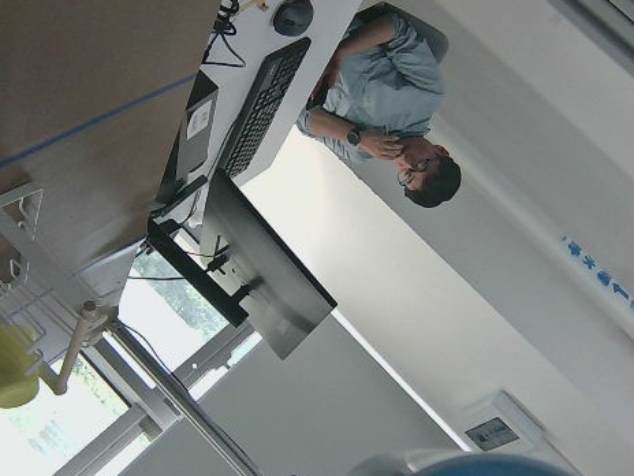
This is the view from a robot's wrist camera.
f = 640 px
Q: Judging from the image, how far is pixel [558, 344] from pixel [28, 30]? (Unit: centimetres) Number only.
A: 226
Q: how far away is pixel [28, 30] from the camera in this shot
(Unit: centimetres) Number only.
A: 54
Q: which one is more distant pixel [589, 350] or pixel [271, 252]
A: pixel [589, 350]
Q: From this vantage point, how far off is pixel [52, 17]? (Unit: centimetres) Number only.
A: 55
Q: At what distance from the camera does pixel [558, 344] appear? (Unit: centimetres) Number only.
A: 240
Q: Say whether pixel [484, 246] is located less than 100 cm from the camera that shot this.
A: No
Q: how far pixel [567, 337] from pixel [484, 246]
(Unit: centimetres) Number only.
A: 45
